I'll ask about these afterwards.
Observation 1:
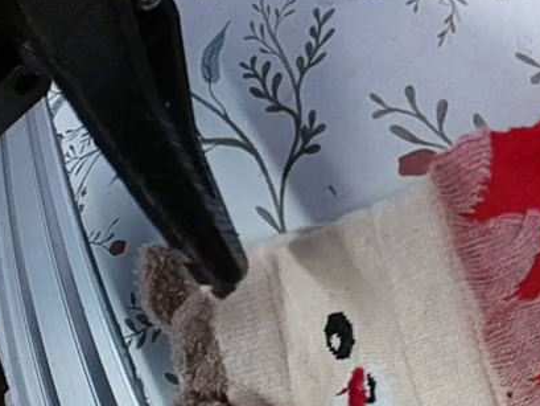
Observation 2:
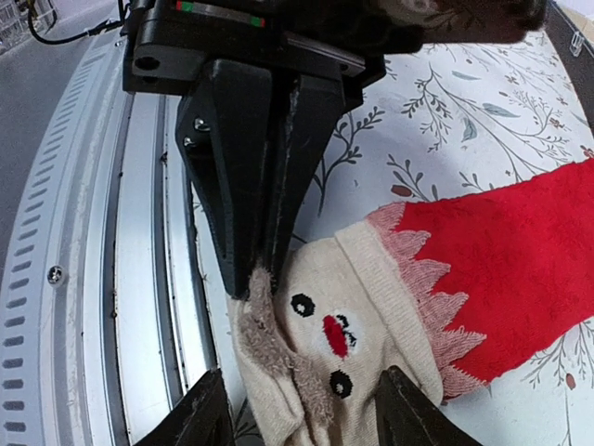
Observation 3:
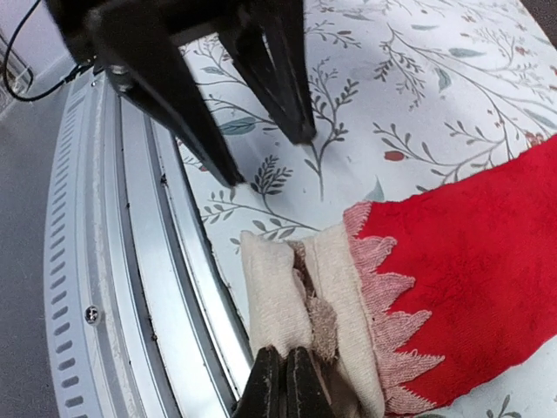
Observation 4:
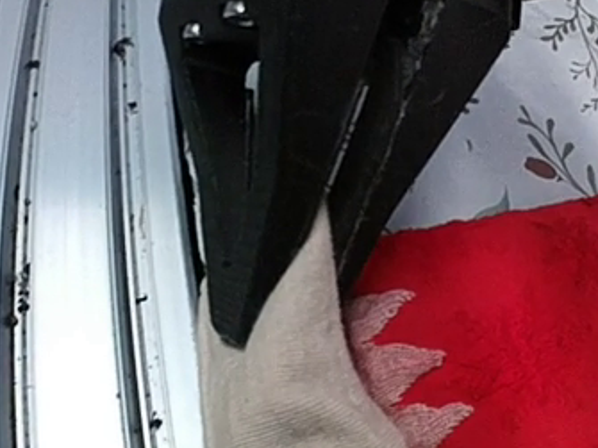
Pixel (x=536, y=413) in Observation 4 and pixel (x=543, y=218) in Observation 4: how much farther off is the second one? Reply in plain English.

The range offset of pixel (x=543, y=218) in Observation 4 beyond pixel (x=536, y=413) in Observation 4 is 3.0 centimeters.

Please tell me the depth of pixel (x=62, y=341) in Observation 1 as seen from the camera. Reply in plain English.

From where the picture was taken, pixel (x=62, y=341) in Observation 1 is about 15.2 centimeters away.

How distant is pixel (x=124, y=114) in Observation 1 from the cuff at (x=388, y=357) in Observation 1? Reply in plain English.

The vector from the cuff at (x=388, y=357) in Observation 1 to pixel (x=124, y=114) in Observation 1 has a length of 6.1 centimeters.

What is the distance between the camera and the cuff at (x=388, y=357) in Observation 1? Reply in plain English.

The depth of the cuff at (x=388, y=357) in Observation 1 is 7.7 centimeters.

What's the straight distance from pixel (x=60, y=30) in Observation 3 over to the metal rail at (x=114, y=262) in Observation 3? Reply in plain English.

The vector from pixel (x=60, y=30) in Observation 3 to the metal rail at (x=114, y=262) in Observation 3 has a length of 12.4 centimeters.

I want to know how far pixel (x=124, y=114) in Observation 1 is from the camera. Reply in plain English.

The z-distance from the camera to pixel (x=124, y=114) in Observation 1 is 6.2 centimeters.

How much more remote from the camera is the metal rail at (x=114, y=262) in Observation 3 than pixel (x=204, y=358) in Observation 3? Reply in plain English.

From the viewpoint, the metal rail at (x=114, y=262) in Observation 3 is farther than pixel (x=204, y=358) in Observation 3 by approximately 3.6 centimeters.

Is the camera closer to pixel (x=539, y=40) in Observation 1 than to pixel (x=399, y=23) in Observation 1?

Yes.

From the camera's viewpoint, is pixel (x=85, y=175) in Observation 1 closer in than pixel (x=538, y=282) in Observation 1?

No.

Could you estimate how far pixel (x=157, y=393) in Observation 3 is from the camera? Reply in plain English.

The range from the camera to pixel (x=157, y=393) in Observation 3 is 11.0 centimeters.

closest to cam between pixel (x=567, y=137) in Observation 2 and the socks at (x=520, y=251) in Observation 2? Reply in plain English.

The nearer to the camera, of pixel (x=567, y=137) in Observation 2 and the socks at (x=520, y=251) in Observation 2, is the socks at (x=520, y=251) in Observation 2.

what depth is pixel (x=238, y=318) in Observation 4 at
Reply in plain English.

The camera is separated from pixel (x=238, y=318) in Observation 4 by 11.0 centimeters.

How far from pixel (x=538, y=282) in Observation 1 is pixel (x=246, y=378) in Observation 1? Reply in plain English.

The distance from pixel (x=246, y=378) in Observation 1 to pixel (x=538, y=282) in Observation 1 is 6.2 centimeters.

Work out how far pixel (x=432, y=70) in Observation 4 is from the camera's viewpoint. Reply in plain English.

Measured from the camera, pixel (x=432, y=70) in Observation 4 is 10.5 centimeters away.

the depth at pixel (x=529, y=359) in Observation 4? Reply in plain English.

Looking through the camera, pixel (x=529, y=359) in Observation 4 is about 12.4 centimeters away.

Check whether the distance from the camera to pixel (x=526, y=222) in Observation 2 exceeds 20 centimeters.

No.

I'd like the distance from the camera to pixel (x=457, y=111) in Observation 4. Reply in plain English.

The photo places pixel (x=457, y=111) in Observation 4 at a depth of 11.1 centimeters.

